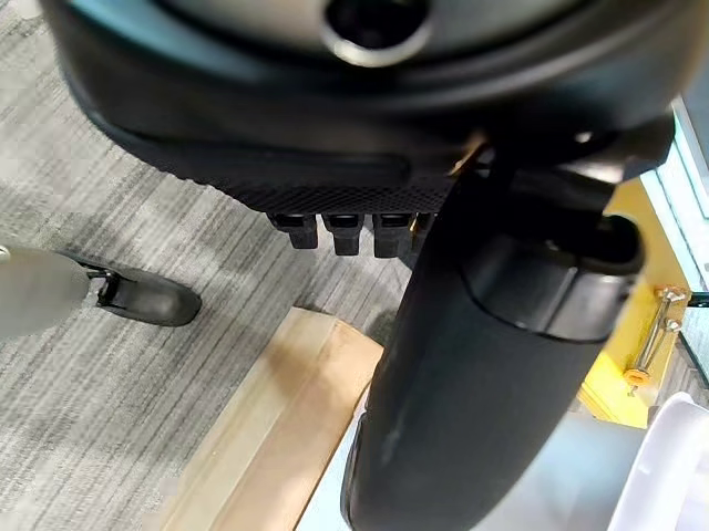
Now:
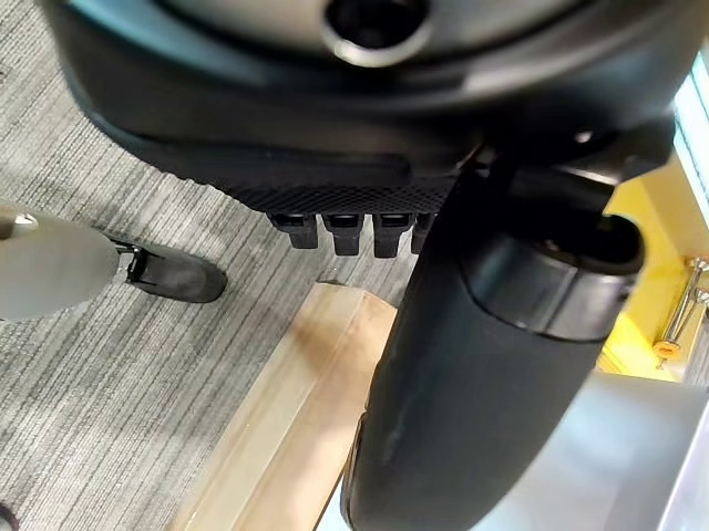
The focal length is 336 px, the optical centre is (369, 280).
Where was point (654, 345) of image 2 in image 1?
[624, 373]
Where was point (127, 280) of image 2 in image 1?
[98, 304]
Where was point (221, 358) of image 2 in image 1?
[191, 382]
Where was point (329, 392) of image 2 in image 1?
[296, 420]
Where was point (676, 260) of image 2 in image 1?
[647, 290]
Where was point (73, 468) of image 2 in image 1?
[31, 494]
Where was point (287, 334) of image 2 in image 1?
[260, 358]
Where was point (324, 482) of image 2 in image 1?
[287, 514]
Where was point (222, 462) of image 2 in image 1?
[186, 492]
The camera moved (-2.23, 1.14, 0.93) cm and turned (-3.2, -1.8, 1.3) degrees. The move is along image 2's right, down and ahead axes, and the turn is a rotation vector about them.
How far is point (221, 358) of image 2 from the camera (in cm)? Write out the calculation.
Match in image 1: (191, 382)
Lens distortion: small
Corrected for the turn = (191, 382) rotated by (3.2, 1.8, -1.3) degrees = (209, 364)
Parallax in x = 209 - 221 = -12 px
Pixels from centre = 209 - 369 = -160 px
Depth = (focal length × move right - pixels from centre × move ahead) / parallax = (336 × (-2.23) - (-160) × 0.93) / (-12) = (-749.28 - (-148.8)) / (-12) = -600.48 / (-12) = 50.0 cm
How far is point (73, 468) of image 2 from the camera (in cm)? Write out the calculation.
Match in image 1: (31, 494)
Lens distortion: small
Corrected for the turn = (31, 494) rotated by (3.2, 1.8, -1.3) degrees = (66, 470)
Parallax in x = 66 - 73 = -7 px, too small to triangulate
Depth by eye ≈ 45.2 cm
